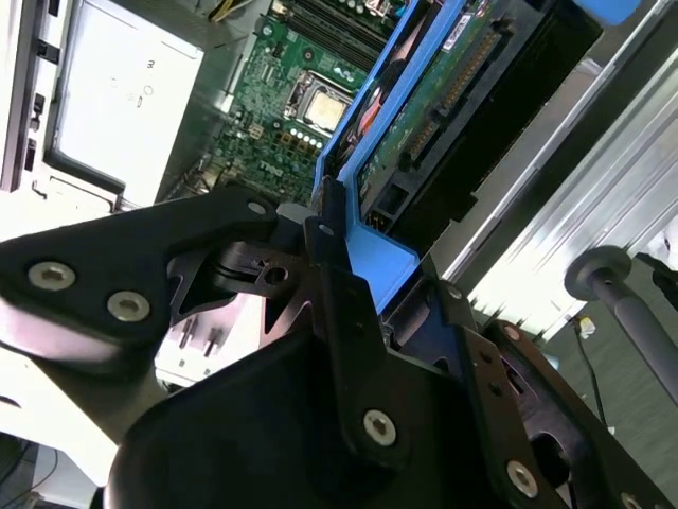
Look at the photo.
How much distance lies between the surface at column 596, row 230 and the surface at column 386, row 229, point to point?
a: 245mm
b: 481mm
c: 945mm
Answer:
b
Which is further off, the surface at column 602, row 273 or the surface at column 132, row 258?
a: the surface at column 132, row 258
b: the surface at column 602, row 273
Answer:
b
Estimate depth: the surface at column 386, row 229.
a: 136mm
b: 66mm
Answer:
a
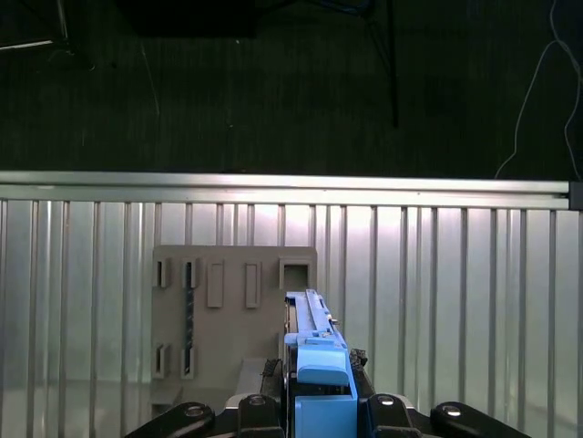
How much distance lies between the surface at column 55, row 201 and the surface at column 190, row 81, point to point?
a: 1976mm
b: 955mm
c: 461mm
Answer:
b
Which is further off, the surface at column 190, row 81 or the surface at column 46, row 406?
a: the surface at column 46, row 406
b: the surface at column 190, row 81
Answer:
b
Estimate depth: the surface at column 506, row 209.
a: 968mm
b: 111mm
c: 471mm
d: 229mm
Answer:
c
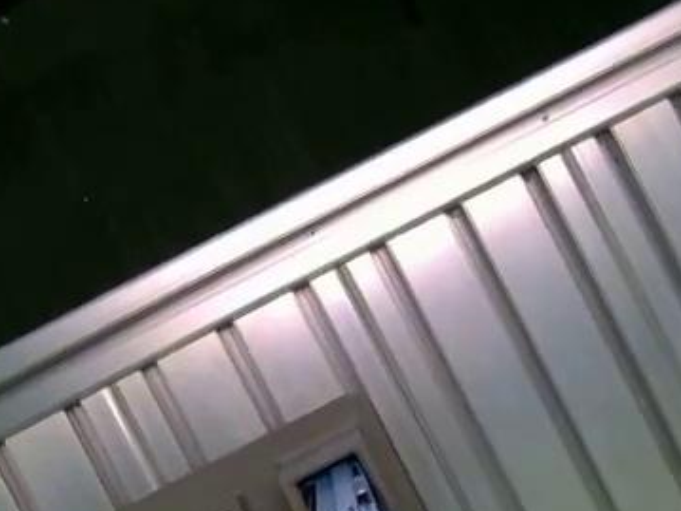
How much distance lies between the surface at column 48, row 274 and the surface at column 16, row 420, point to point?
a: 417mm
b: 590mm
c: 834mm
d: 295mm
Answer:
c
Which is further off, the surface at column 507, row 464 or the surface at column 217, row 130?
a: the surface at column 217, row 130
b: the surface at column 507, row 464
Answer:
a
Estimate depth: the surface at column 16, row 230.
a: 1128mm
b: 660mm
Answer:
a
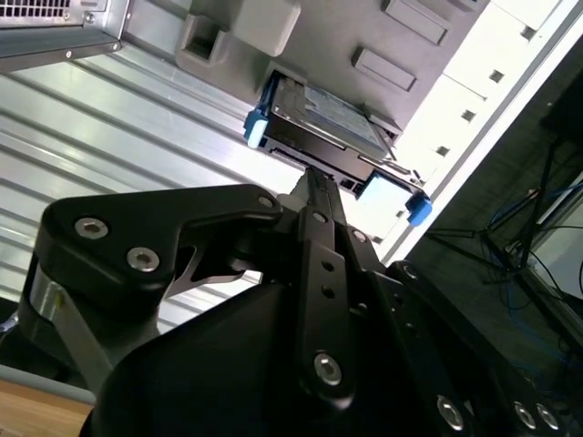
How much distance lies between the surface at column 221, row 159 and the surface at column 34, row 325, point to point?
a: 298mm
b: 1141mm
c: 583mm
Answer:
a
Which is further off, the surface at column 34, row 325 or the surface at column 540, row 60?
a: the surface at column 540, row 60
b: the surface at column 34, row 325
Answer:
a
Estimate depth: the surface at column 221, row 159.
a: 562mm
b: 368mm
c: 241mm
d: 859mm
Answer:
b
